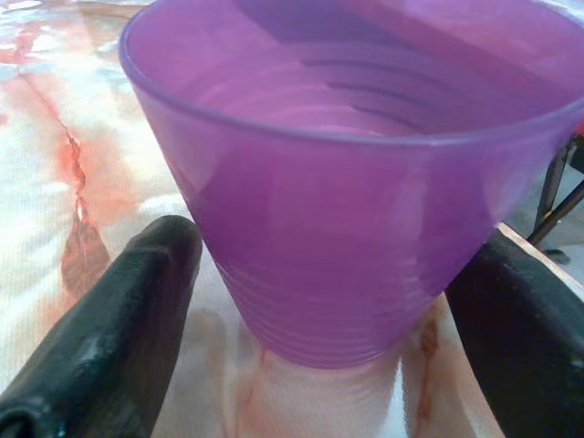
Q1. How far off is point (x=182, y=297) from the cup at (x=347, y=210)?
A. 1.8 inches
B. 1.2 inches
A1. A. 1.8 inches

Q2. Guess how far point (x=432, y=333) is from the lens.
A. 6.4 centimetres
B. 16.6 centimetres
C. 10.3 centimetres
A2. C. 10.3 centimetres

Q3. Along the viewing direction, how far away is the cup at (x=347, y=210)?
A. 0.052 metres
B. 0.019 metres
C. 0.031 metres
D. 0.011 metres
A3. A. 0.052 metres

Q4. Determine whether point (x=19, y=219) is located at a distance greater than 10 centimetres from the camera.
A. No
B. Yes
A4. B. Yes

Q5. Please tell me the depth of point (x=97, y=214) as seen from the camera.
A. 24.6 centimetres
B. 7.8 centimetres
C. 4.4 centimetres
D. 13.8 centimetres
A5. D. 13.8 centimetres

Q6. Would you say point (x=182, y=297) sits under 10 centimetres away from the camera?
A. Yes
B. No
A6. A. Yes

